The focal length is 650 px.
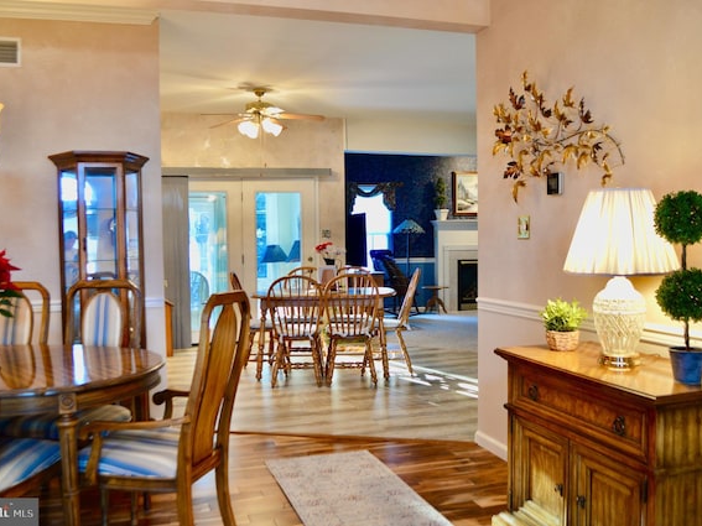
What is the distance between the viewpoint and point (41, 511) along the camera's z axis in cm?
292

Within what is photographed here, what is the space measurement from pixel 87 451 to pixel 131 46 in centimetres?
274

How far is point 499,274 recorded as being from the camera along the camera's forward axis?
11.7 ft

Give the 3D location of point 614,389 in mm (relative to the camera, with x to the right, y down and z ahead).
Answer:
(789, 378, 1936)

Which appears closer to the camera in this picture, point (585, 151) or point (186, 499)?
point (186, 499)

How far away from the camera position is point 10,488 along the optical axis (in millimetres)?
2149

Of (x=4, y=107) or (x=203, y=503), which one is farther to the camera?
(x=4, y=107)

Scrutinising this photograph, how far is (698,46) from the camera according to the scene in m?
2.24

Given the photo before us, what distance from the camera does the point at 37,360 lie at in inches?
104

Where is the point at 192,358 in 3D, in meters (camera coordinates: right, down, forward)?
(-1.69, 1.01, 6.87)

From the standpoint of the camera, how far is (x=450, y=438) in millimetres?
3959

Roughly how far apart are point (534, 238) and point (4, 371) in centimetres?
242

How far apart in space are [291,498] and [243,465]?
572mm

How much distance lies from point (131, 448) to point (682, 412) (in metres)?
1.78

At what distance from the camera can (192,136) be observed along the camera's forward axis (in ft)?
24.7

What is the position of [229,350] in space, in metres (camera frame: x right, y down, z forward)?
(-0.44, 0.32, 2.32)

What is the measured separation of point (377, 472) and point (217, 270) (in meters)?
4.77

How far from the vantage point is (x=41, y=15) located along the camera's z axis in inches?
152

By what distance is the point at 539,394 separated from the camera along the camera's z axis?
2391 mm

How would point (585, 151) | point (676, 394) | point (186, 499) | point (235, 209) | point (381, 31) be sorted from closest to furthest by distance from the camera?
point (676, 394) → point (186, 499) → point (585, 151) → point (381, 31) → point (235, 209)

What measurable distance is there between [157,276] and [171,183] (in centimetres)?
343

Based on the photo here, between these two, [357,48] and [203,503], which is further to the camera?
[357,48]

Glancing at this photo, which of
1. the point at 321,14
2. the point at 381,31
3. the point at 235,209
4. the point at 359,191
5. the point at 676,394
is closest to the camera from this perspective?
the point at 676,394
